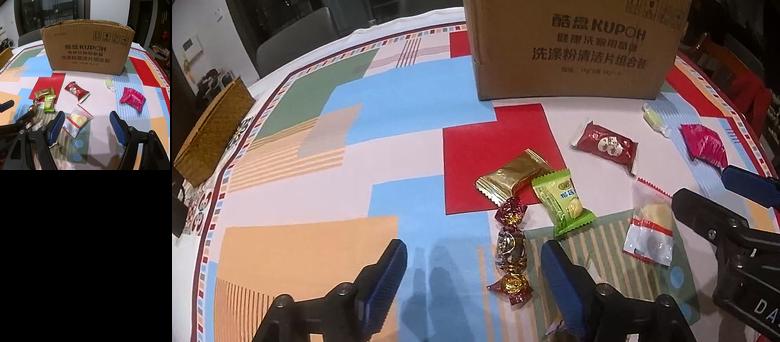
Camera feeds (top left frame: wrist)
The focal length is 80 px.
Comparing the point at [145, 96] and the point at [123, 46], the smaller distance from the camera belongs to the point at [123, 46].
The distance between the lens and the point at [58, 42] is 18.0 centimetres.
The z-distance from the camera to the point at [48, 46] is 19.1 centimetres.
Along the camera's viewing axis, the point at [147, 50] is 166.9 centimetres out.
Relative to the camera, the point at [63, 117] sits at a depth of 10.9 centimetres.
